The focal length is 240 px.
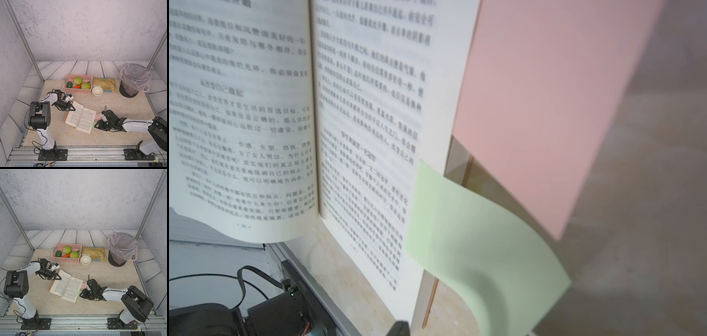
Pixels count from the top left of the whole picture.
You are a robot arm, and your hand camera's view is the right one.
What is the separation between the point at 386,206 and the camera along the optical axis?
0.435 feet

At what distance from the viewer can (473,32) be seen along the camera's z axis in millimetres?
72

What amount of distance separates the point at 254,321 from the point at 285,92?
11.25 inches

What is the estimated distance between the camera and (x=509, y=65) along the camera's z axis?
6.6 cm

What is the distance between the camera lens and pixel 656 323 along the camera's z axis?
58 millimetres

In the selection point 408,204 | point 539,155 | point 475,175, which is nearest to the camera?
point 539,155

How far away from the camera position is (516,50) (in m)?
0.064

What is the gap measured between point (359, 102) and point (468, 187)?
7.4 centimetres

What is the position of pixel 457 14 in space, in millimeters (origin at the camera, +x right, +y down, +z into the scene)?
(6, -44, 75)

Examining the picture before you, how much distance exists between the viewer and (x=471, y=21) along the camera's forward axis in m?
0.072

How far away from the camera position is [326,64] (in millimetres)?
145

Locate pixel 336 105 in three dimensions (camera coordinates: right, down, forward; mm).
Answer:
(-59, -34, 147)

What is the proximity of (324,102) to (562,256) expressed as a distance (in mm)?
153

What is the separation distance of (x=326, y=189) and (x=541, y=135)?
0.558 feet

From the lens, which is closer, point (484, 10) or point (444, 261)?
point (484, 10)

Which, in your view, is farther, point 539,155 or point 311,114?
point 311,114

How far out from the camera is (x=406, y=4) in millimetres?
91
